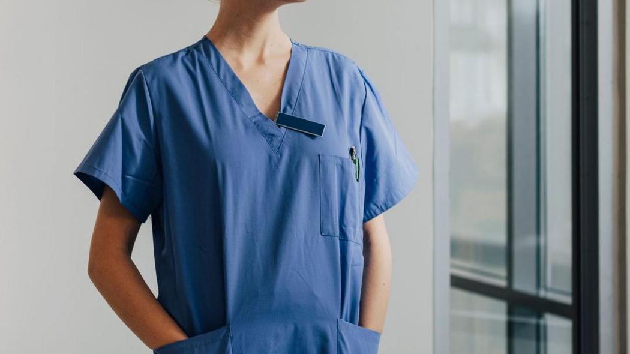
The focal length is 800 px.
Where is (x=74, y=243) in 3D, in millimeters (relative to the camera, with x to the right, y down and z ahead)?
(-462, 128, 1518)

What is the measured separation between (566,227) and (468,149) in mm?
394

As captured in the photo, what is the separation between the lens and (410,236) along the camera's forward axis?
1.83 metres

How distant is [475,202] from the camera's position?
2.12m

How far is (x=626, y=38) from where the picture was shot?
6.95 feet

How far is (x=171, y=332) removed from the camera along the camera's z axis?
1065mm

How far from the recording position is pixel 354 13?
176 centimetres

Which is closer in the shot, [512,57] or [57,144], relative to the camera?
[57,144]

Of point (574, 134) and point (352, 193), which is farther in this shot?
point (574, 134)

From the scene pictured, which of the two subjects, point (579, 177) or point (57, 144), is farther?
point (579, 177)

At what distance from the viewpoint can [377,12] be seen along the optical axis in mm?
1783

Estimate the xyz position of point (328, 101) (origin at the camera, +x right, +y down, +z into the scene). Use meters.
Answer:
(0.02, -0.11, 1.18)

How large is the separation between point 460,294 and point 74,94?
3.87 feet

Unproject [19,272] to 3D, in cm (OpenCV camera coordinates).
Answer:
(-55, 18, 148)

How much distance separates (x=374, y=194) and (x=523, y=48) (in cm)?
111

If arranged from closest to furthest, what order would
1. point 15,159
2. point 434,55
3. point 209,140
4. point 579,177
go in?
point 209,140 < point 15,159 < point 434,55 < point 579,177

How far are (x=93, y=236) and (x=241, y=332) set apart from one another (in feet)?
0.81

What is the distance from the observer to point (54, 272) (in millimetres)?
1506

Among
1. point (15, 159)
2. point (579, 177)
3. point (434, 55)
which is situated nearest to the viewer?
point (15, 159)

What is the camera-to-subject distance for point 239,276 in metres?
1.07

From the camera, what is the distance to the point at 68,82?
59.4 inches

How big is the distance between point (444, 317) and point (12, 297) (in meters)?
0.95

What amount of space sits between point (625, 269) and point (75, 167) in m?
1.45
